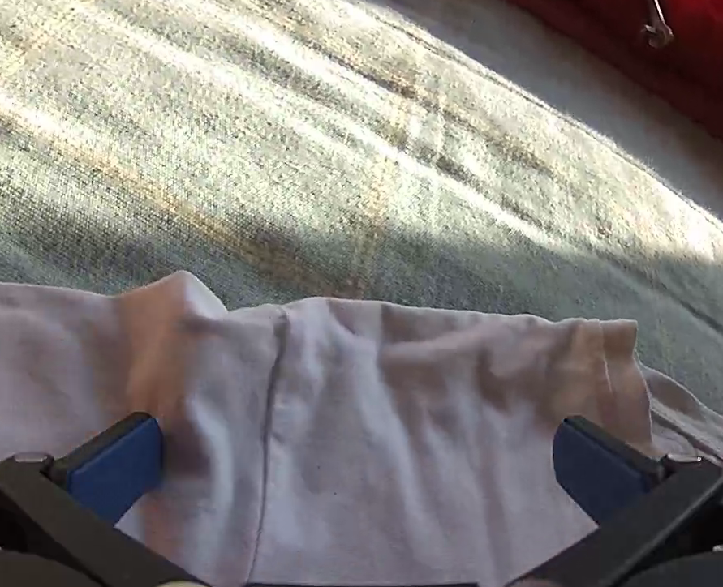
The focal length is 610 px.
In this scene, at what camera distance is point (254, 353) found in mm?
169

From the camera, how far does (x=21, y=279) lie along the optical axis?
160 millimetres

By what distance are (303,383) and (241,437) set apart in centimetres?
2.7

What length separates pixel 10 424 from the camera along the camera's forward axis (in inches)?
5.31

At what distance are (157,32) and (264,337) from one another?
0.532 feet

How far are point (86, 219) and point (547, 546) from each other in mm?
185

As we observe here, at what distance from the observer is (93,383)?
151mm

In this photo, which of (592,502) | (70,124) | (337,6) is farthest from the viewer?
(337,6)

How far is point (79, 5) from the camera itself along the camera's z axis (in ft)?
0.764

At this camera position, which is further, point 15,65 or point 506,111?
point 506,111

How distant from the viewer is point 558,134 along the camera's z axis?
33.9 cm

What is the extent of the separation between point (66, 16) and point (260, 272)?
153mm

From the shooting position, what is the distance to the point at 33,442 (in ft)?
0.443

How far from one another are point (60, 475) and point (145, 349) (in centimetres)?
7.1

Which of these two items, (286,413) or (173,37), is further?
(173,37)

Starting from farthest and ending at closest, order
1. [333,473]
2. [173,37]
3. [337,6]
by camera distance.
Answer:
[337,6] > [173,37] > [333,473]

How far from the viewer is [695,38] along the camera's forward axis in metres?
0.446

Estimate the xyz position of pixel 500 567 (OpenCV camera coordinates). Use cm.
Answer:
(4.3, 8.5, 17.1)

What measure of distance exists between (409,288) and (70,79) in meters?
0.157

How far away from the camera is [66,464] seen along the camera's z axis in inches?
3.84

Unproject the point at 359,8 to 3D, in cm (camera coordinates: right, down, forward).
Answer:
(-0.1, -16.8, 33.1)

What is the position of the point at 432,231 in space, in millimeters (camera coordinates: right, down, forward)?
(29, -26, 249)
